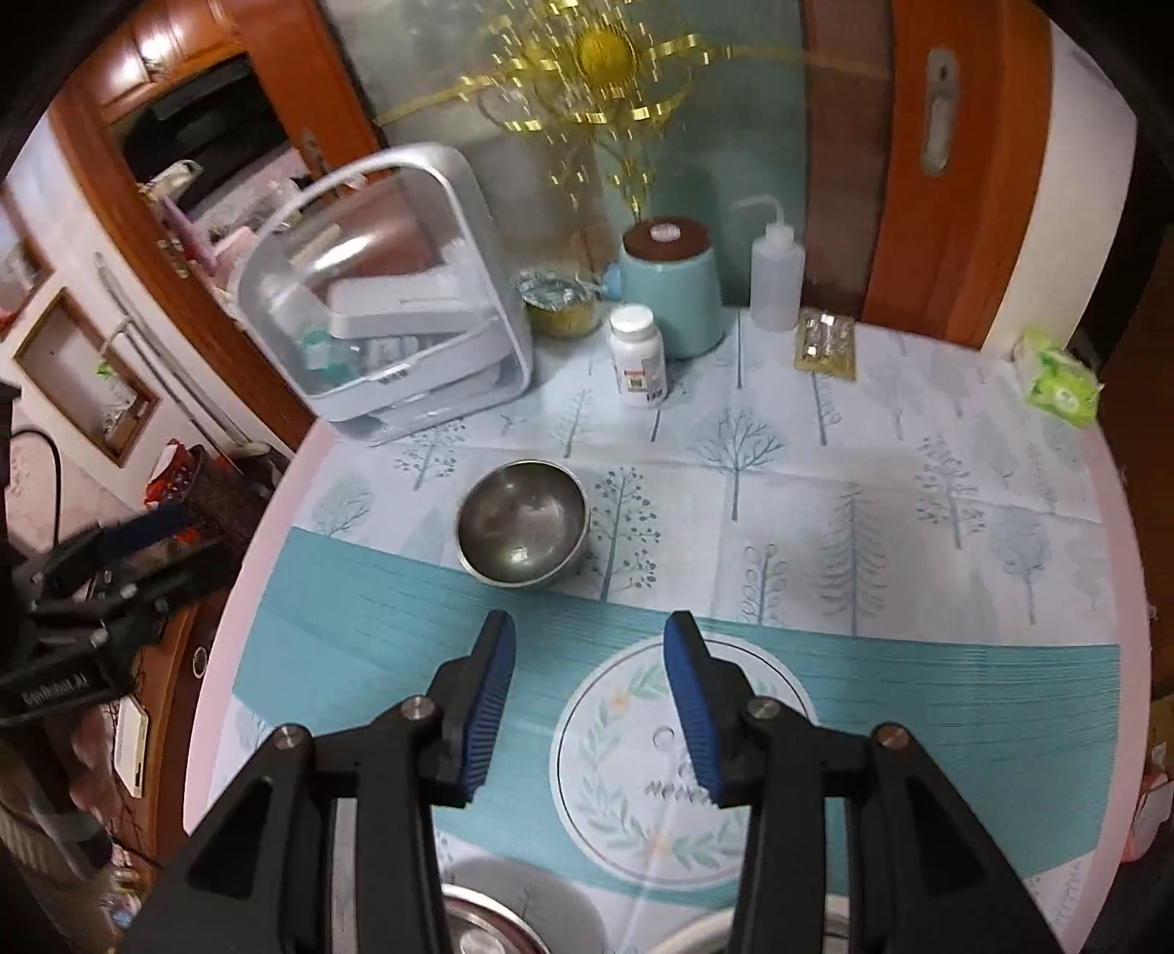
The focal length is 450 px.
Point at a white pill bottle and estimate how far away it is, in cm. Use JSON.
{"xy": [639, 357], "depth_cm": 38.4}
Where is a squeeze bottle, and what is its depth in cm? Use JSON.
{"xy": [778, 272], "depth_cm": 40.4}
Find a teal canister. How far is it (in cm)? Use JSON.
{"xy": [672, 294], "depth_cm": 39.1}
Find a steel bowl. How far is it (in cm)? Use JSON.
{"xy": [522, 523], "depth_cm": 37.1}
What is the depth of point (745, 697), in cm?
8.1
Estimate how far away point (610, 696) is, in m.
0.316
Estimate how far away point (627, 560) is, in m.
0.368
